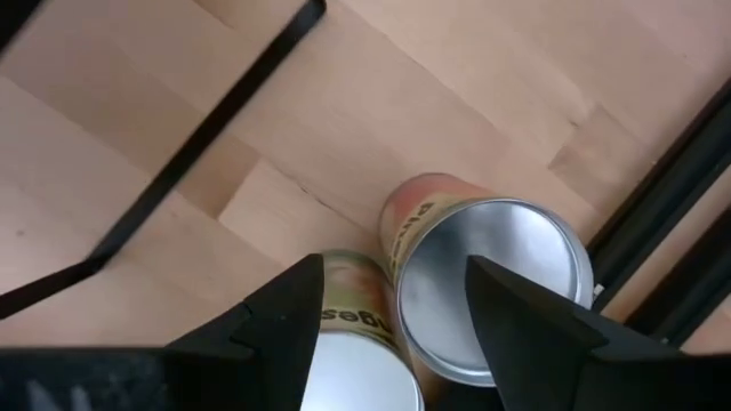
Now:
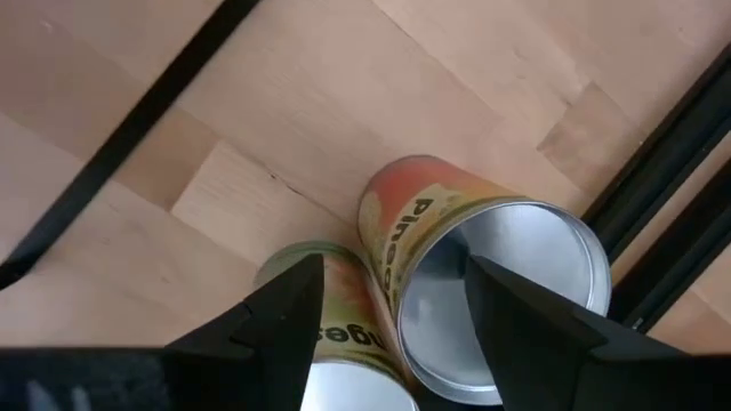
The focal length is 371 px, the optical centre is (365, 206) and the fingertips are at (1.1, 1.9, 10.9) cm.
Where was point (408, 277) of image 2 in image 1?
[407, 264]
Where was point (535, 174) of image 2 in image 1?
[546, 191]
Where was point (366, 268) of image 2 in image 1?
[383, 273]
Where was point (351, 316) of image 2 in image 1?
[362, 305]
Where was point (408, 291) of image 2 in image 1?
[407, 275]
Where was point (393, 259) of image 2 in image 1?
[398, 253]
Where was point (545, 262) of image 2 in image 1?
[533, 257]
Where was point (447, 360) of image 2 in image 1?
[447, 345]
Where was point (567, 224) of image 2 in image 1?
[550, 223]
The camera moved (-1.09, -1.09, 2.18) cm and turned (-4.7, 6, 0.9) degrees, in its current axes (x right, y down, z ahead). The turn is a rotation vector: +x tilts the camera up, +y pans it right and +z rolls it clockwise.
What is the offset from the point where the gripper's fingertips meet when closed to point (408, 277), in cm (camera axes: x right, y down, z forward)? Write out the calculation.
Same point in image 1: (407, 264)
Lens distortion: small
Without the rotation = (407, 264) rotated by (4.7, -6, -0.9) degrees = (368, 233)
Parallax in y = 233 − 277 = -44 px
Pixels from centre = 233 − 206 = 27 px
Depth = (focal length × move down − pixels from centre × move ahead) ÷ parallax = (371 × (-1.09) − 27 × 2.18) ÷ (-44) = (-404.39 − 58.86) ÷ (-44) = -463.25 ÷ (-44) = 10.5 cm
Right of the camera = (x − centre x) × depth ÷ focal length = (408 − 365) × 10.5 ÷ 371 = 1.2 cm
Down from the camera = (y − centre y) × depth ÷ focal length = (277 − 206) × 10.5 ÷ 371 = 2.0 cm
Offset = (right, down, depth) − fingertips = (1.2, 2.0, 10.5) − (1.1, 1.9, 10.9) = (0.1, 0.1, -0.4) cm
Between the fingers? yes
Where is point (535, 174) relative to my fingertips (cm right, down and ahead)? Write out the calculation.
Same point in image 1: (546, 191)
Lens distortion: small
Without the rotation = (546, 191) rotated by (4.7, -6, -0.9) degrees = (501, 159)
Parallax in x = 501 − 535 = -34 px
Pixels from centre = 501 − 365 = 136 px
Depth = (focal length × move right − pixels from centre × move ahead) ÷ parallax = (371 × (-1.09) − 136 × 2.18) ÷ (-34) = (-404.39 − 296.48) ÷ (-34) = -700.87 ÷ (-34) = 20.6 cm
Right of the camera = (x − centre x) × depth ÷ focal length = (535 − 365) × 20.6 ÷ 371 = 9.4 cm
Down from the camera = (y − centre y) × depth ÷ focal length = (174 − 206) × 20.6 ÷ 371 = -1.8 cm
Offset = (right, down, depth) − fingertips = (9.4, -1.8, 20.6) − (1.1, 1.9, 10.9) = (8.3, -3.7, 9.7) cm
Between the fingers? no
